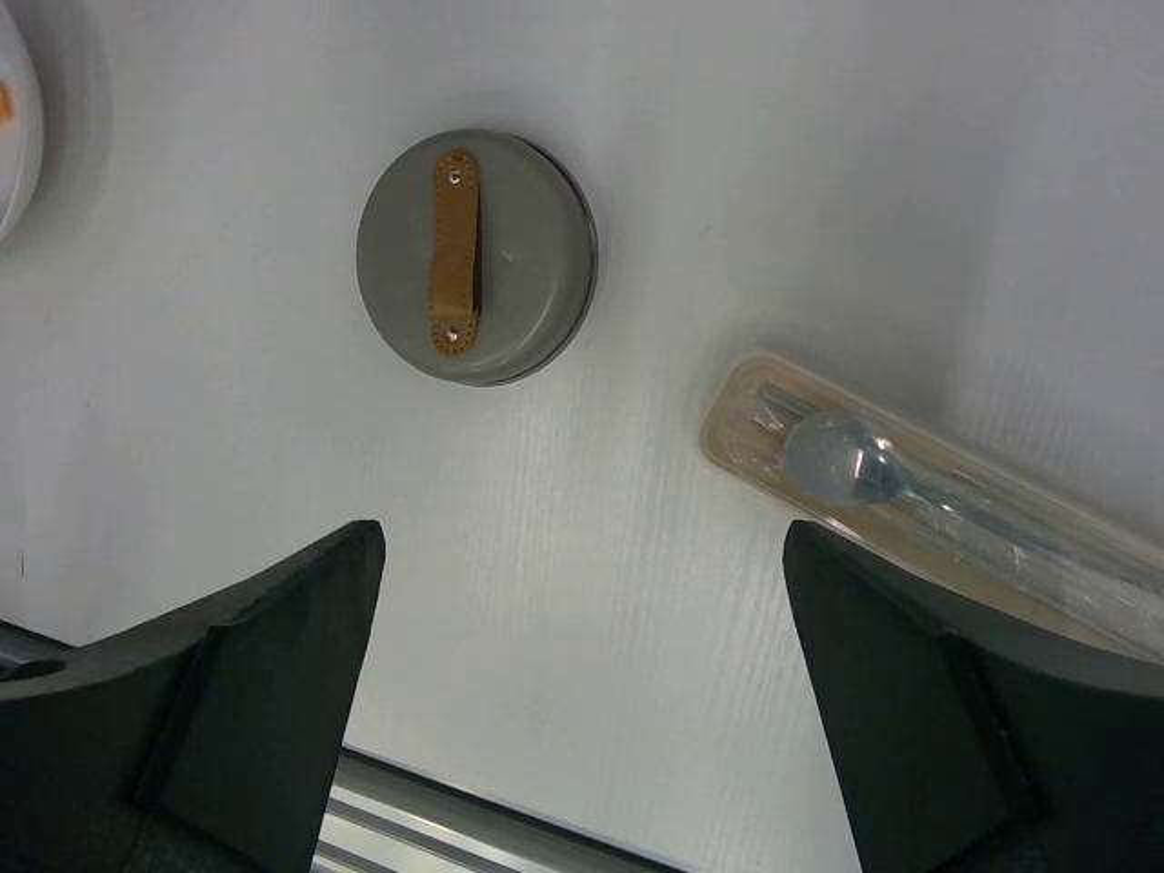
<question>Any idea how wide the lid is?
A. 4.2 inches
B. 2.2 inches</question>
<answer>A. 4.2 inches</answer>
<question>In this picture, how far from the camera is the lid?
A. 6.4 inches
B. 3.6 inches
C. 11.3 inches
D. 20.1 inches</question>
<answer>C. 11.3 inches</answer>
